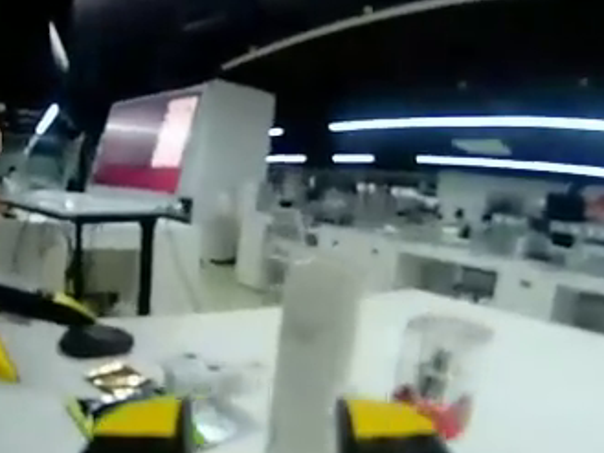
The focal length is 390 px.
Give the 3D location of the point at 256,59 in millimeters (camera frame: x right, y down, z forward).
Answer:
(-527, -2042, 4367)

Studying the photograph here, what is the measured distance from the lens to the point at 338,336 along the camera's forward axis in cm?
19.7

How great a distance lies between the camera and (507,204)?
479.7 centimetres

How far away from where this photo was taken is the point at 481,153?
492.1cm

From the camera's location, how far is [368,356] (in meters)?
0.568

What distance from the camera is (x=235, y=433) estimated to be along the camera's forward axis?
31.6cm

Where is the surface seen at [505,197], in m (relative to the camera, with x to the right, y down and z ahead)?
(2.851, -0.415, 4.835)

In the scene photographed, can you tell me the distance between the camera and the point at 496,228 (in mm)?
4750

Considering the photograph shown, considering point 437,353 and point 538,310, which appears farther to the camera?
point 538,310

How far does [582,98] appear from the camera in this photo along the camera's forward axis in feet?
10.407

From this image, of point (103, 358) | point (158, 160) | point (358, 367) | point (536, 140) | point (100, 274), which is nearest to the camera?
point (103, 358)

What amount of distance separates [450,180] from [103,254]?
4.710 meters

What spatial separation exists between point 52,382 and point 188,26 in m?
0.650

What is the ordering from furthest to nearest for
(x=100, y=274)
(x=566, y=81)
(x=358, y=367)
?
(x=566, y=81) → (x=100, y=274) → (x=358, y=367)

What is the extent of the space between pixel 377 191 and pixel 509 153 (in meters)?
1.994

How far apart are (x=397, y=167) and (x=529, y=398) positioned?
5150 millimetres

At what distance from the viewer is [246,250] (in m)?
3.921

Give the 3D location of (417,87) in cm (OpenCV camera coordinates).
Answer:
(140.4, -165.9, 425.7)

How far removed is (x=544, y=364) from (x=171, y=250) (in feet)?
6.204

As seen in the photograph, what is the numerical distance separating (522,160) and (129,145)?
521.0cm

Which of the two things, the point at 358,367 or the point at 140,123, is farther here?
the point at 140,123

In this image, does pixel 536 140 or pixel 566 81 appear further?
pixel 536 140

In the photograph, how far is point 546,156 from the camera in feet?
14.584
